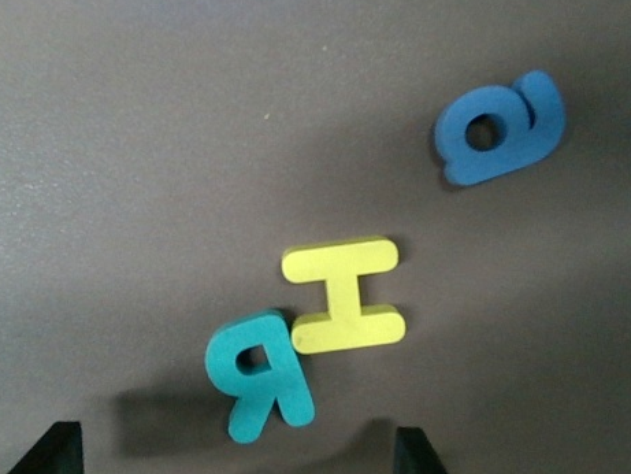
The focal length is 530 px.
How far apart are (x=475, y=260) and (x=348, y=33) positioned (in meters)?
0.07

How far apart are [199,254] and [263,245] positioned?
18 mm

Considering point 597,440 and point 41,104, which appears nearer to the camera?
point 41,104

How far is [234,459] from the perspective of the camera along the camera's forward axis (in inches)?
6.12

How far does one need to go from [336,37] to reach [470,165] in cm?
4.9

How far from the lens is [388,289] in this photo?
153 mm

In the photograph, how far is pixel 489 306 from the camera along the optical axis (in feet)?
0.51

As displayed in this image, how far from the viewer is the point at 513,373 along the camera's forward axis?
0.520 ft

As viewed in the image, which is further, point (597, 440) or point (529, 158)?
point (597, 440)

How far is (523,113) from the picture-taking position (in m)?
0.14

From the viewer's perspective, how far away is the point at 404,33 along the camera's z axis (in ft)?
0.48

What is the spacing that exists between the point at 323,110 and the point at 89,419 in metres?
0.11

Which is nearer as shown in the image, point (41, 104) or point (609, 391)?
point (41, 104)

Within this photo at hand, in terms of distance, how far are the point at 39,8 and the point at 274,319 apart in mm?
105

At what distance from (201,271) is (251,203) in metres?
0.02

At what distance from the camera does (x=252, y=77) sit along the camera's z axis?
0.472 ft

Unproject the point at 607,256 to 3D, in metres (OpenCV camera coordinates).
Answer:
(0.082, 0.006, 0.157)

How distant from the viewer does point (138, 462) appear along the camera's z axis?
153 mm

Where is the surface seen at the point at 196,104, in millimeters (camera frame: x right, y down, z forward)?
(-33, -36, 144)

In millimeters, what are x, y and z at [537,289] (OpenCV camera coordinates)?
(63, 15, 156)

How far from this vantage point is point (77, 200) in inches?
5.66
